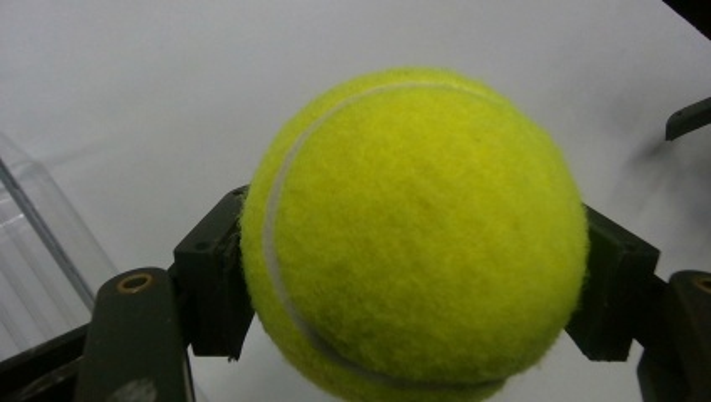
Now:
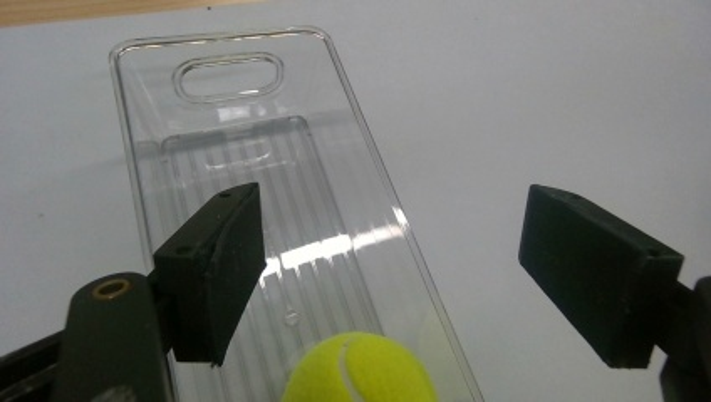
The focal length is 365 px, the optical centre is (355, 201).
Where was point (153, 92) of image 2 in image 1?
out of view
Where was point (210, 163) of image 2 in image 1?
out of view
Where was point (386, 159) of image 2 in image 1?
[160, 174]
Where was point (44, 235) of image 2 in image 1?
out of view
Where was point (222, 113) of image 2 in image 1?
out of view
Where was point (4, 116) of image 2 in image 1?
out of view
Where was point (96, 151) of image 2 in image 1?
out of view
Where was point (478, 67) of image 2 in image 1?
[259, 25]
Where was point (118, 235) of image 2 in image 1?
out of view
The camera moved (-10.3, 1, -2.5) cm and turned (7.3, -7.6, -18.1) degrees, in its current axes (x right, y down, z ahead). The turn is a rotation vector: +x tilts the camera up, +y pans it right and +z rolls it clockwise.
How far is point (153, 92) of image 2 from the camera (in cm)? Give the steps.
In image 1: out of view, so can't triangulate
Depth by eye ~ 22.6 cm
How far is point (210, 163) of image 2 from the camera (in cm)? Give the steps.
In image 1: out of view, so can't triangulate
Depth by eye ~ 22.4 cm
